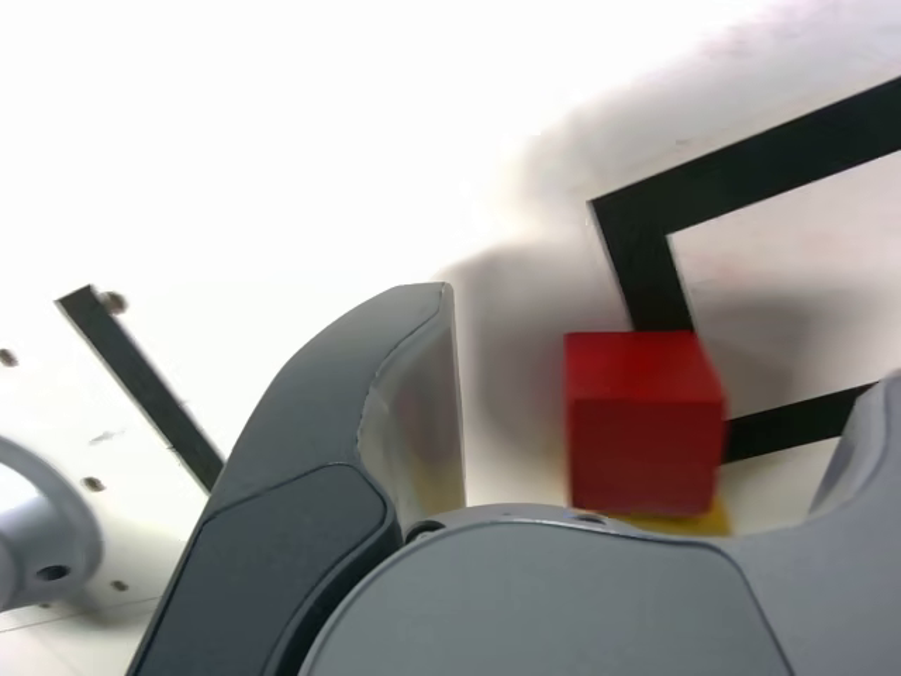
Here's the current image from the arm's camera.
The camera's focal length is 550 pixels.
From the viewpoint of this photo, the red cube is 14 cm away.
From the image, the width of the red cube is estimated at 4 cm.
